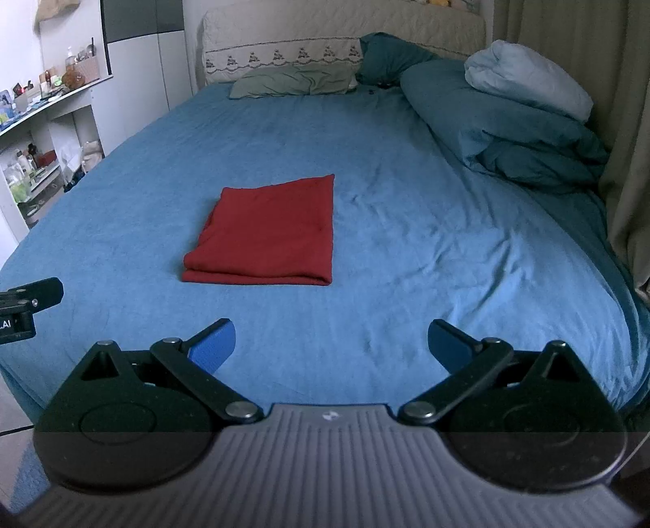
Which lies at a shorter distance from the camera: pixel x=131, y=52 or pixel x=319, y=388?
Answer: Pixel x=319, y=388
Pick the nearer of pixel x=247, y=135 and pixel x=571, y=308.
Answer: Pixel x=571, y=308
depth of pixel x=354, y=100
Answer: Approx. 129.2 cm
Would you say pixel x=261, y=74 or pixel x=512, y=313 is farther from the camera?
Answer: Pixel x=261, y=74
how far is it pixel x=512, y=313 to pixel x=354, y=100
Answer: Approx. 125.1 cm
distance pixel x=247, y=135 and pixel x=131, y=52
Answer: Approx. 93.2 cm
